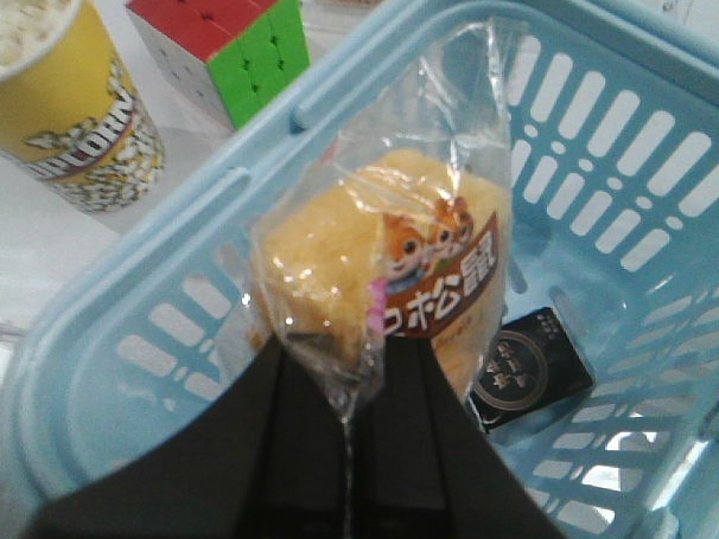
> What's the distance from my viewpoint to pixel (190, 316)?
around 0.283 m
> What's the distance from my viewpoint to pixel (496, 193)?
around 0.135 m
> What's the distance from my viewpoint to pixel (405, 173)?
around 0.129 m
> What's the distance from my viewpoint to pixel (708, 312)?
around 0.288 m
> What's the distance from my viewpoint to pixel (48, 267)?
around 0.439 m
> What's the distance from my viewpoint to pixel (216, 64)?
around 0.395 m
